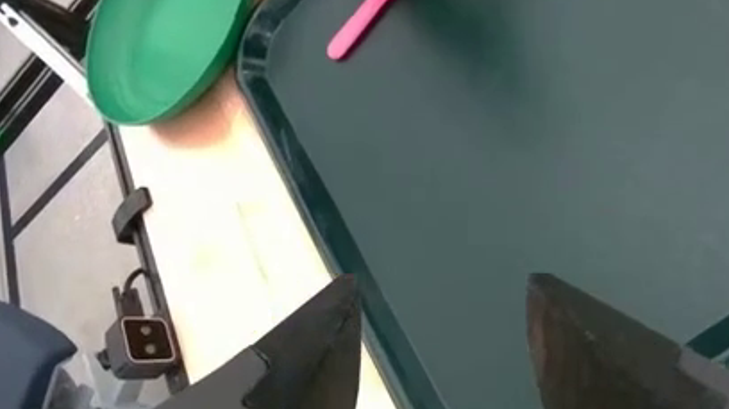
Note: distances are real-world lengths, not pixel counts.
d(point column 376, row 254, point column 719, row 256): 217 mm
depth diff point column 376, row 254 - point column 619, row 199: 89 mm
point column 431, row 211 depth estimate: 402 mm
